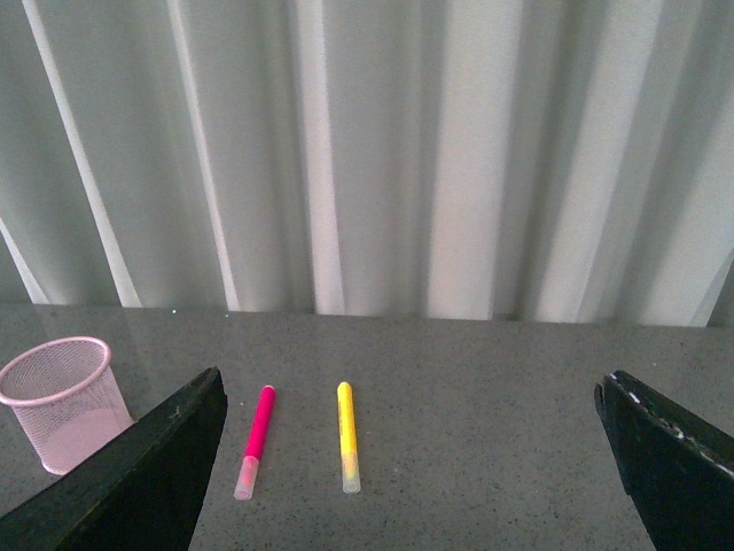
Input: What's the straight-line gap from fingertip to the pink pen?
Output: 39 centimetres.
